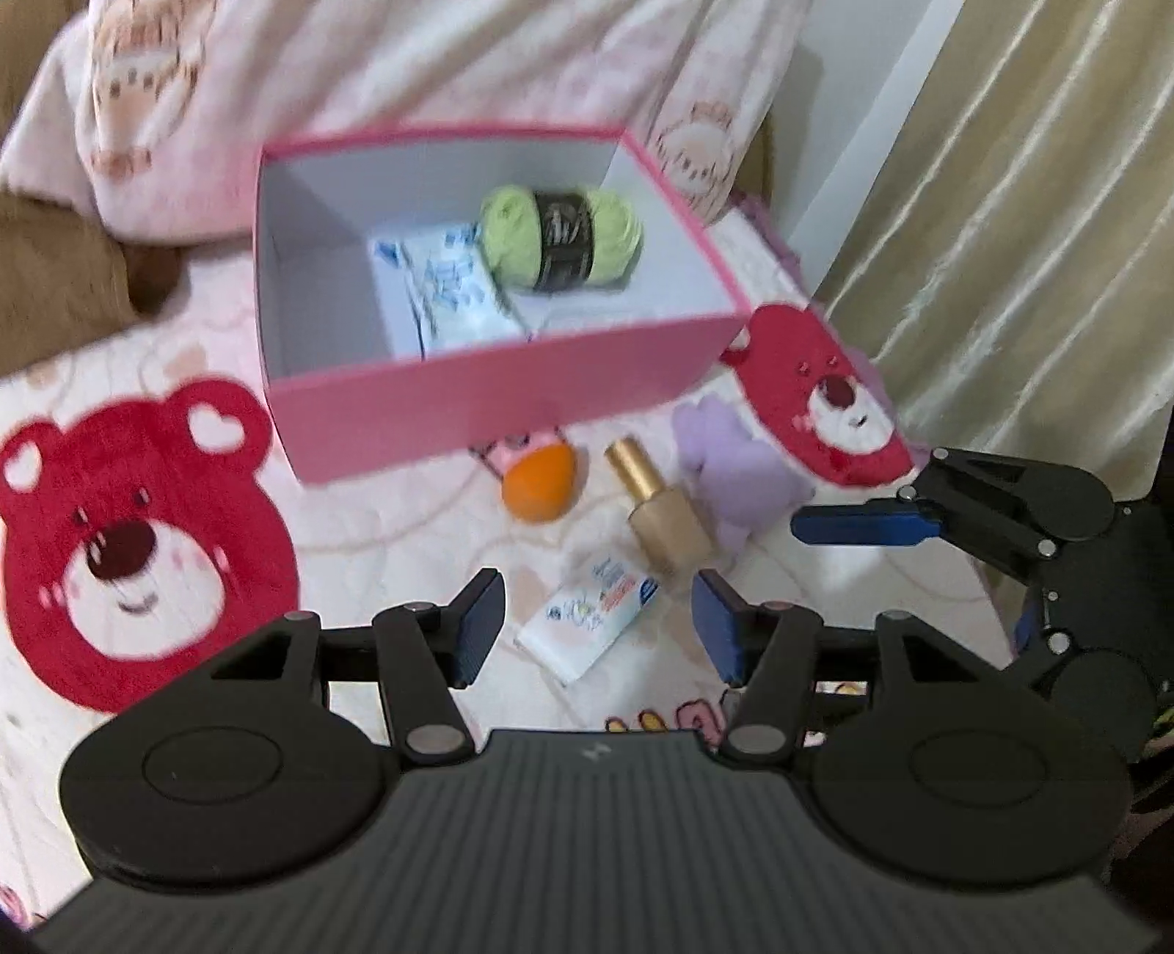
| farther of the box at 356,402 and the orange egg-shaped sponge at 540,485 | the orange egg-shaped sponge |
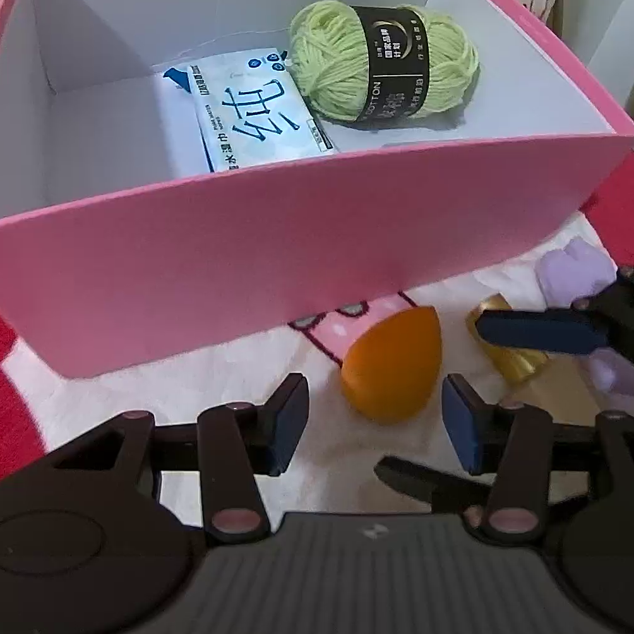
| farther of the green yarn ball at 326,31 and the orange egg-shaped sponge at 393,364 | the green yarn ball |
